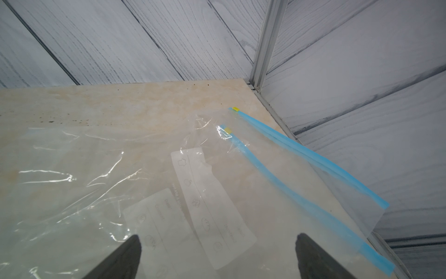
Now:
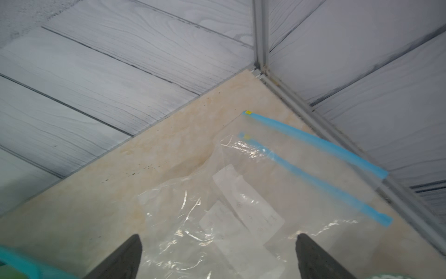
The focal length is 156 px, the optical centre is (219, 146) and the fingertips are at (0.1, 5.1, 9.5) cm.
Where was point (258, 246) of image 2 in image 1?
[208, 270]
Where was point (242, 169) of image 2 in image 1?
[212, 161]
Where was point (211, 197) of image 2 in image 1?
[157, 180]
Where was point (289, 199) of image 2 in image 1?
[266, 212]
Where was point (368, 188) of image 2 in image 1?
[356, 226]
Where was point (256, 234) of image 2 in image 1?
[210, 251]
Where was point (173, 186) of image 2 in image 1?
[102, 142]
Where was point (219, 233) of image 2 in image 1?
[152, 235]
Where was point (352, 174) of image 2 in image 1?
[338, 204]
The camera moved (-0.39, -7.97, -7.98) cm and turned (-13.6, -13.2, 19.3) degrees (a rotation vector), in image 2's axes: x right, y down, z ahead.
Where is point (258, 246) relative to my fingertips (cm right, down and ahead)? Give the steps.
Match in image 1: (208, 270)
Lens distortion: small, but non-square pixels can throw off triangulation
Depth by eye ≈ 24.0 cm
Right of the camera ≈ 5.9 cm
Down from the camera ≈ 14.3 cm
Offset = (right, down, depth) - fingertips = (5.9, 14.3, 24.0) - (0.1, 5.1, 9.5) = (5.8, 9.2, 14.5) cm
If I closed now, would that point be between the fingertips? no
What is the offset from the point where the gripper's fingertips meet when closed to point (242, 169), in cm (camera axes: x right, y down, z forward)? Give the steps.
Match in image 1: (212, 161)
Lens distortion: small
Corrected for the turn = (212, 161) rotated by (13.6, 13.2, -19.3) degrees = (247, 120)
Parallax in y = 120 - 169 = -49 px
Pixels from centre = 120 - 146 = -26 px
Depth = (focal length * move down - pixels from centre * move ahead) / parallax = (156 * (-7.97) - (-26) * (-7.98)) / (-49) = (-1243.32 - 207.48) / (-49) = -1450.8 / (-49) = 29.6 cm
Right of the camera ≈ 4.2 cm
Down from the camera ≈ 4.0 cm
Offset = (right, down, depth) - fingertips = (4.2, 4.0, 29.6) - (0.1, 5.1, 9.5) = (4.1, -1.1, 20.1) cm
If I closed now, would that point be between the fingertips? no
